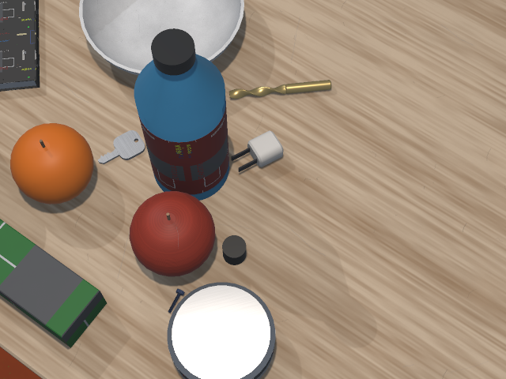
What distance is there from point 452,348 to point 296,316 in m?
0.130

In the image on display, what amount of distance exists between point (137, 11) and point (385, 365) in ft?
1.343

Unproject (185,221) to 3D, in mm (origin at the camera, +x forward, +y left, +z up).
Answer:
(644, 53, -25)

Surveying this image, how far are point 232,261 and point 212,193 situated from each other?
0.068m

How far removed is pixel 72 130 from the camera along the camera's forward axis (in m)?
0.691

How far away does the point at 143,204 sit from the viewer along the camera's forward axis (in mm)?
661

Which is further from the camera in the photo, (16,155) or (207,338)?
(16,155)

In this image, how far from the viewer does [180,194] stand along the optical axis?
2.174ft

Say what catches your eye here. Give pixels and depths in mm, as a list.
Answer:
- bottle (183, 117): 593 mm

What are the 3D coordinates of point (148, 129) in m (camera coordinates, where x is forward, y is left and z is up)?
(0.619, 0.079, 0.046)

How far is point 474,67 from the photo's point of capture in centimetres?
77.7

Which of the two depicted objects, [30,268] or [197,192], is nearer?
[30,268]

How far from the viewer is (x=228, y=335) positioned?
2.085 feet

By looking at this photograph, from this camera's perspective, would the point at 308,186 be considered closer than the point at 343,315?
No

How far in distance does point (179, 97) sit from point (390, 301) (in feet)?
0.827

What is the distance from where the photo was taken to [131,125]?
75.1cm

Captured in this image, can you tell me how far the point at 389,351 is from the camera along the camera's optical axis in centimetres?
66.6

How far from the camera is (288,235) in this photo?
2.320ft
